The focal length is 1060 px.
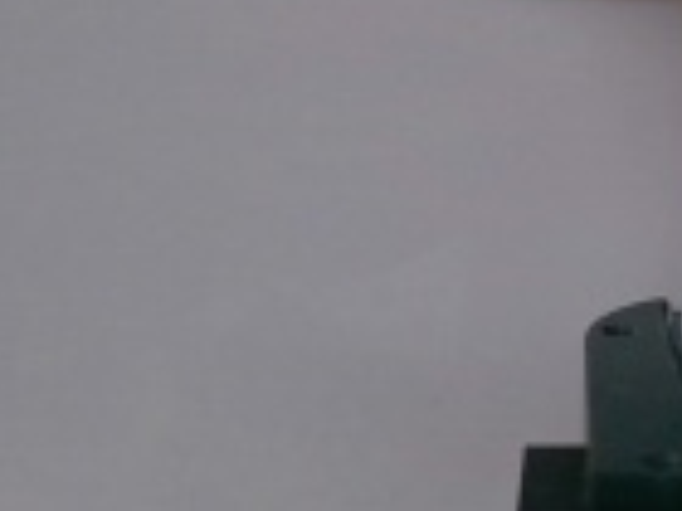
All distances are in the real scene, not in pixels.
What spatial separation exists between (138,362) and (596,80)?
0.347 feet

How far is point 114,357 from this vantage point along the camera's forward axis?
0.208 metres

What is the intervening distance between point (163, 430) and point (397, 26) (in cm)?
8.7

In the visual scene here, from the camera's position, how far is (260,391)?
18.7 centimetres

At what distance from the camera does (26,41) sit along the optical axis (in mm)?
212

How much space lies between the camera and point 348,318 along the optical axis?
0.174 meters

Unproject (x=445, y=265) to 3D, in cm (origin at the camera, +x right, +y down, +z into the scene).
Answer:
(1.6, 0.1, 16.2)

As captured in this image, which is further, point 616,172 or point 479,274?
point 479,274

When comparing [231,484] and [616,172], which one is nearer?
[616,172]

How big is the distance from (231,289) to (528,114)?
0.066 m

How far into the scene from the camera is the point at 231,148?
187 mm

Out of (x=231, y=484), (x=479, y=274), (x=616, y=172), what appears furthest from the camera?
(x=231, y=484)

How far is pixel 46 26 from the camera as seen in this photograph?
0.683 feet

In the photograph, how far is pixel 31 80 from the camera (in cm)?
21.3

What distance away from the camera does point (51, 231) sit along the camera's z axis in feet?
0.705

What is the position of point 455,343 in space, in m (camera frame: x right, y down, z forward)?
(0.018, 0.013, 0.162)

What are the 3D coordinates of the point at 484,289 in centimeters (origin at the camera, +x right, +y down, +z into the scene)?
(2.1, 0.5, 15.8)

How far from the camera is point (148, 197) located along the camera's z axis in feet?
0.653

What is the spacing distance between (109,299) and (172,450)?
0.098 ft

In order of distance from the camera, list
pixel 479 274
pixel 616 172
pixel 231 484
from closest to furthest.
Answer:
1. pixel 616 172
2. pixel 479 274
3. pixel 231 484

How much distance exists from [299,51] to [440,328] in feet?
0.162

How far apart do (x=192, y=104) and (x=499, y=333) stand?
69 mm
